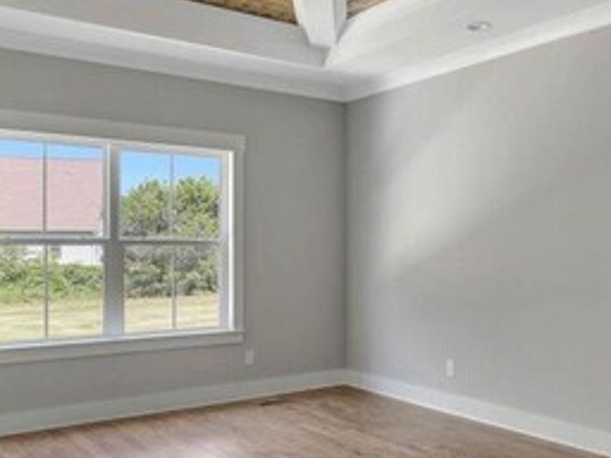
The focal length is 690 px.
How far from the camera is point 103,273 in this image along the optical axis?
540 centimetres

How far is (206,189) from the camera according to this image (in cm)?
587

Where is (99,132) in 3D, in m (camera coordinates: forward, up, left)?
(5.33, 0.68, 1.42)

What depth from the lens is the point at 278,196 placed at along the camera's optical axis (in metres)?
6.11

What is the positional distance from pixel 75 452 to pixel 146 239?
5.50ft

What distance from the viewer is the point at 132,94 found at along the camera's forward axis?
549 centimetres

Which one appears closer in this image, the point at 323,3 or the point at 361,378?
the point at 323,3

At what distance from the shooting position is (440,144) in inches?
212

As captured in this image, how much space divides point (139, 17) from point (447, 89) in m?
2.23

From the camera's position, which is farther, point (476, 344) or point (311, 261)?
point (311, 261)

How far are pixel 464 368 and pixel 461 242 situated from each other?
963mm

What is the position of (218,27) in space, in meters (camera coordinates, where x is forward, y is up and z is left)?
(5.12, 1.40, 0.56)

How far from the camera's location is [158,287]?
18.5ft

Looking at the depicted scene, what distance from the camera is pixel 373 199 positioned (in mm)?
6106

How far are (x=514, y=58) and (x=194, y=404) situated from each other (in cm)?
358

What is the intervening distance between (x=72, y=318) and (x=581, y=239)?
3604 millimetres

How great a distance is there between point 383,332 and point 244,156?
1.89 metres

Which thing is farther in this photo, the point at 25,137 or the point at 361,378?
the point at 361,378

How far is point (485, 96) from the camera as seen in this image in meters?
4.97

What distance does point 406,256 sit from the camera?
5.72 m

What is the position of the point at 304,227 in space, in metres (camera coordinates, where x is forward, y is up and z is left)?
(6.25, 0.00, -0.03)
